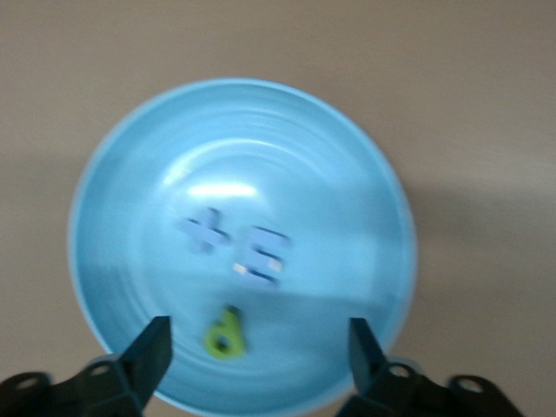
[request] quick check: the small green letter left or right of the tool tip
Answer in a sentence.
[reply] For the small green letter, it's left.
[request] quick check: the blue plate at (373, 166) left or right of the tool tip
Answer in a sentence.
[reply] For the blue plate, it's right.
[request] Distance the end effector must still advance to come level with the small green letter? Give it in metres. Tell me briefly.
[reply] Close to 0.048 m.
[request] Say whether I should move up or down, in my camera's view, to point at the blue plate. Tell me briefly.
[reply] Should be up.
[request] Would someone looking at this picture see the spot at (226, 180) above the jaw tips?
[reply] Yes.
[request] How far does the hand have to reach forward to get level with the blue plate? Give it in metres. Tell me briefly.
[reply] Roughly 0.030 m.
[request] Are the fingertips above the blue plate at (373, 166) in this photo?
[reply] No.
